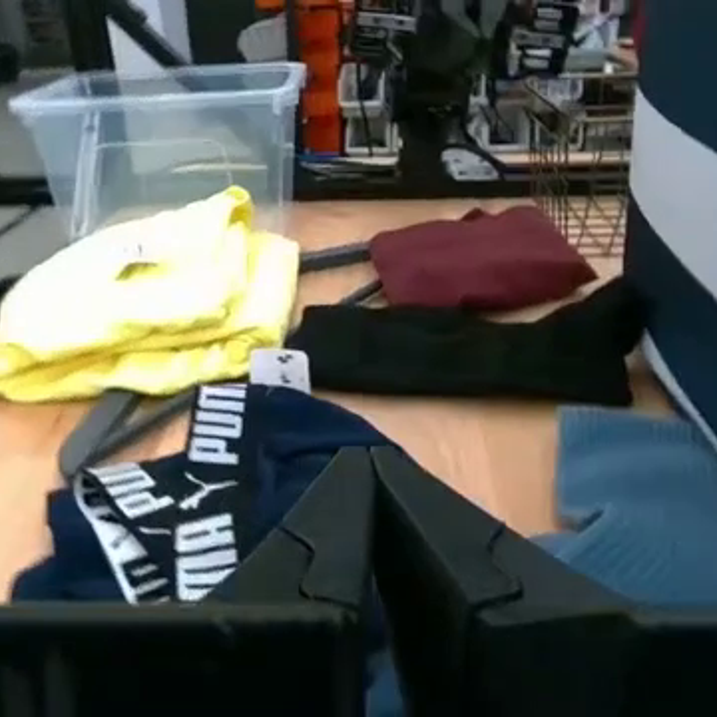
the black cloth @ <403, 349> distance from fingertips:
326 mm
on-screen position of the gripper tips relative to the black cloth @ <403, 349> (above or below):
below
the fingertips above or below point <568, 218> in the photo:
below
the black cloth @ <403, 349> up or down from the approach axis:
down
